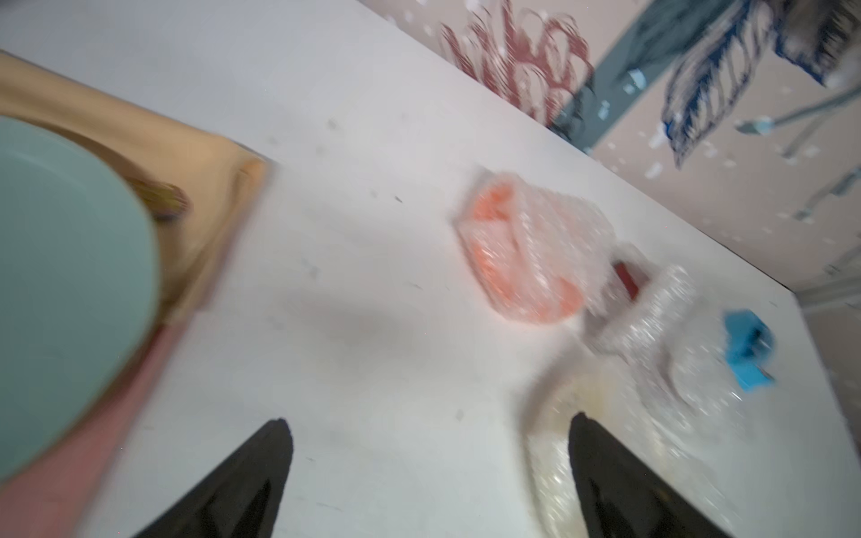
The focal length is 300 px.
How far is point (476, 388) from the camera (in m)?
0.254
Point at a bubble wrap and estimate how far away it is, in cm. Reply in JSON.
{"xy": [539, 238], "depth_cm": 27.4}
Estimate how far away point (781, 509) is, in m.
0.342
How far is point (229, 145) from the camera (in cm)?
22.8
